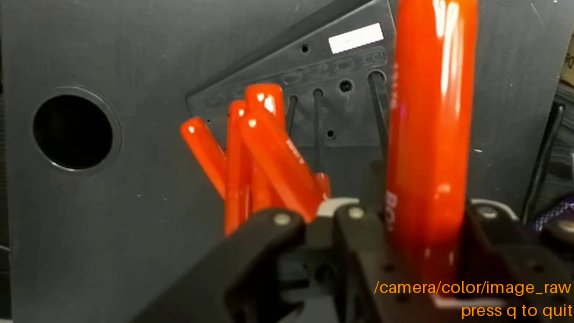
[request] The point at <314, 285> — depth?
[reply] 12.3cm.
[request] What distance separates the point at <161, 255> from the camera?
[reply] 50.5cm.
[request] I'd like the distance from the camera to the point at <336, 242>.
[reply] 12.0cm.
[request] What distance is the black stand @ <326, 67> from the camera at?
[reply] 39.7cm.
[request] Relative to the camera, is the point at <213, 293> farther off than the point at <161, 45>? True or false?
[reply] False.
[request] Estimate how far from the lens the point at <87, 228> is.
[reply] 49.8cm.
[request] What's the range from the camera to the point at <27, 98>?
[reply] 45.5cm.
